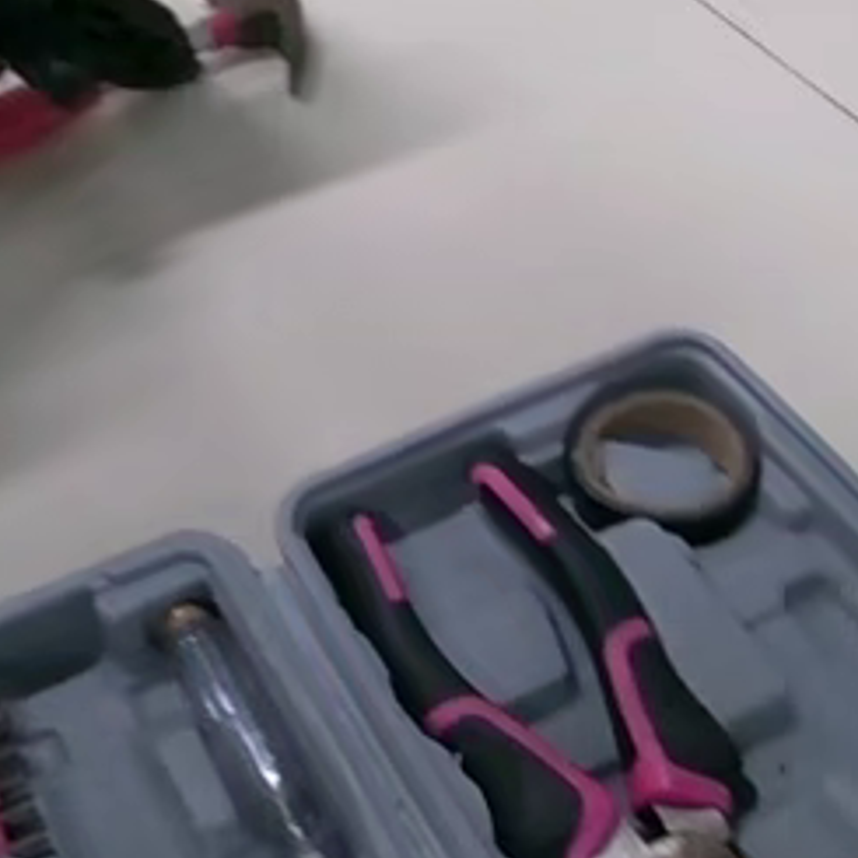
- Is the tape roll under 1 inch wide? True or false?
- false
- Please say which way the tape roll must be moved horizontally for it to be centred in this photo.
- left
